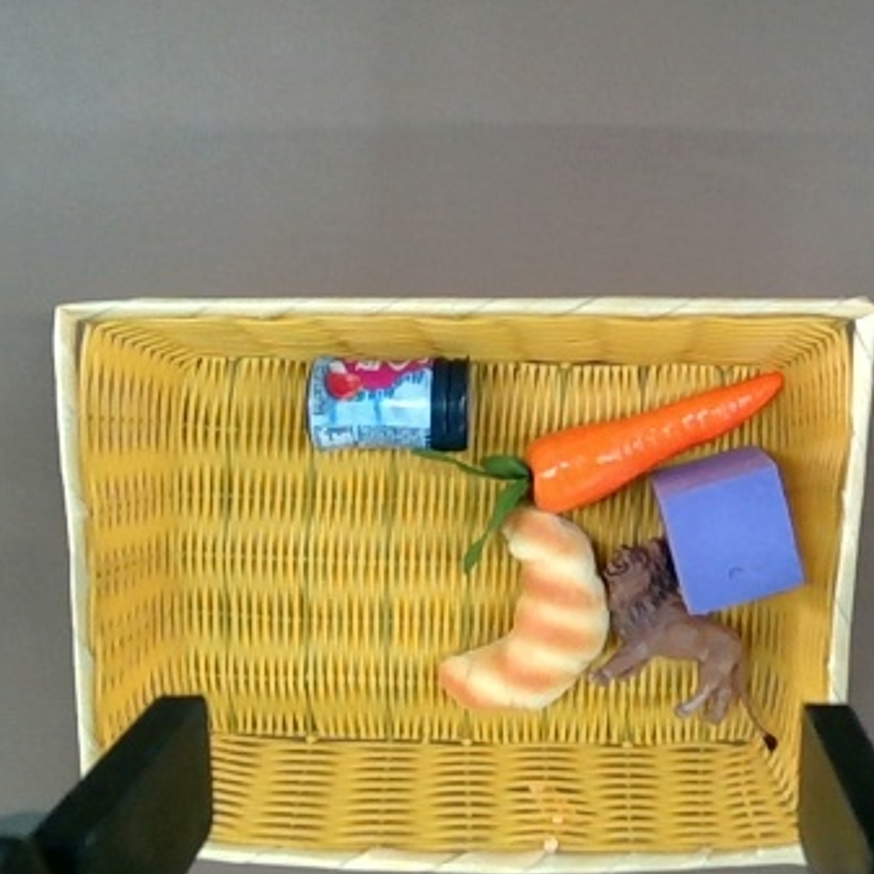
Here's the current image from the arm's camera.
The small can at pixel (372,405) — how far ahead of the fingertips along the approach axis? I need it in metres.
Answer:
0.333 metres.
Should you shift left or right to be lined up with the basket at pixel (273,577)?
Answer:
Left.
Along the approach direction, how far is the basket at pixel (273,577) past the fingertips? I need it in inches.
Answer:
15.0 inches.
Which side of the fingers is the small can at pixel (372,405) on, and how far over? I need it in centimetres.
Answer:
Left by 8.9 centimetres.
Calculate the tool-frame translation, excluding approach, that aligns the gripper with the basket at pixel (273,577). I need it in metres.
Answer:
Left by 0.156 metres, down by 0.105 metres.
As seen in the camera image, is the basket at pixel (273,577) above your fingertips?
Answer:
Yes.
